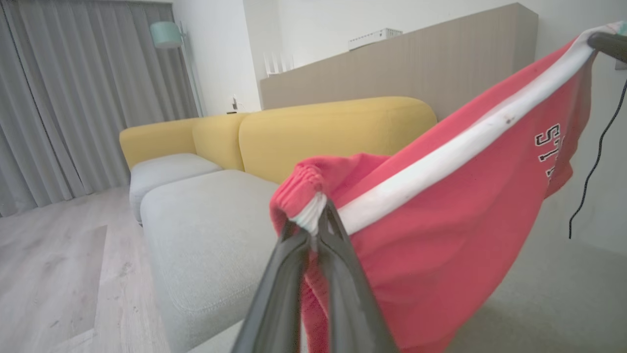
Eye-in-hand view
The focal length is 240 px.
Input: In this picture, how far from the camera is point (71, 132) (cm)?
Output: 250.9 cm.
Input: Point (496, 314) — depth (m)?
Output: 0.322 m.
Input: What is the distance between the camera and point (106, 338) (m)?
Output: 0.782 m.
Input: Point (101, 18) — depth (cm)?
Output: 253.6 cm.
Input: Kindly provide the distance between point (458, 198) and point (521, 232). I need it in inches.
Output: 3.5 in.
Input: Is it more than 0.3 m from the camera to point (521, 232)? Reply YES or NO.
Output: NO.
